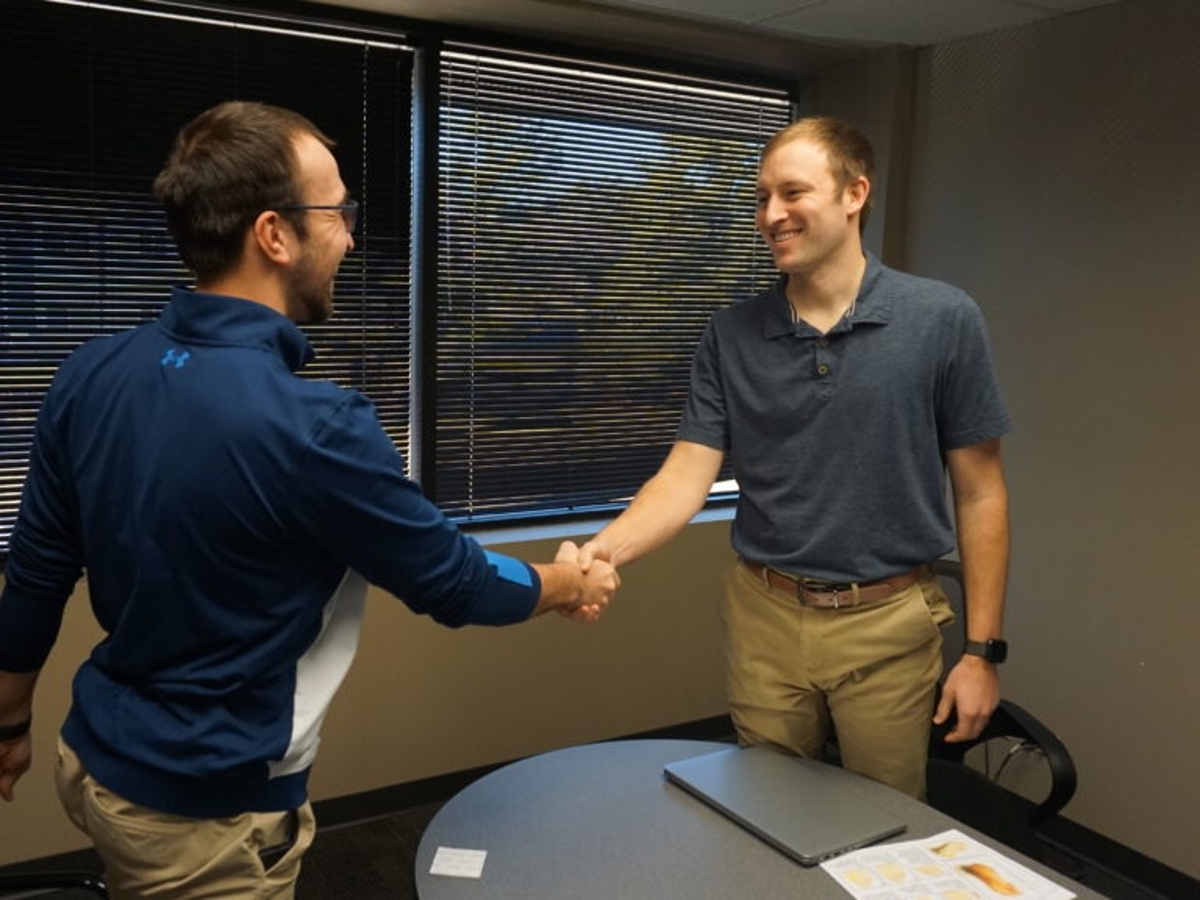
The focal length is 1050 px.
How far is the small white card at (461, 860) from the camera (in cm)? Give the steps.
Endpoints: (432, 861), (484, 865)
Actual size: about 7.6 cm
Size in pixels = sqrt((484 - 432)^2 + (865 - 861)^2) = 52 px
Distance from the camera = focal length * actual size / size in pixels = 1050 * 7.6 / 52 = 153.5 cm
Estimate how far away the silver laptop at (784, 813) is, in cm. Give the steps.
Endpoints: (664, 768), (905, 831)
Actual size: about 39.3 cm
Size in pixels = sqrt((905 - 664)^2 + (831 - 768)^2) = 249 px
Distance from the camera = focal length * actual size / size in pixels = 1050 * 39.3 / 249 = 165.7 cm
